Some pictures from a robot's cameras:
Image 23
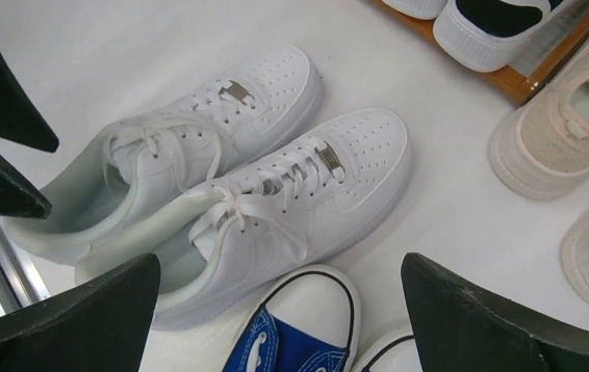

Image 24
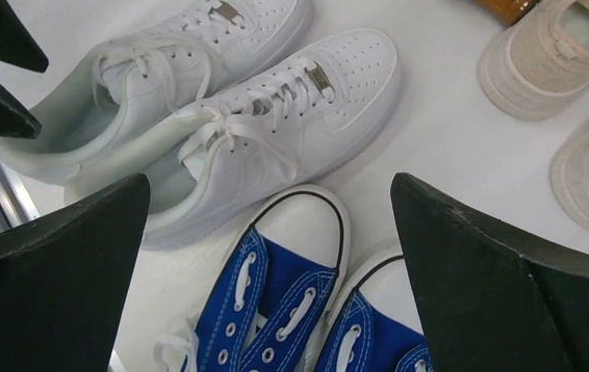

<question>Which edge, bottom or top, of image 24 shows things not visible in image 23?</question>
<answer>bottom</answer>
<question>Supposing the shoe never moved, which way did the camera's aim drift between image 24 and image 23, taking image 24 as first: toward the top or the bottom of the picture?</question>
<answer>the top</answer>
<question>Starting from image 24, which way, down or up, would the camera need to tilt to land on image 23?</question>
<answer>up</answer>
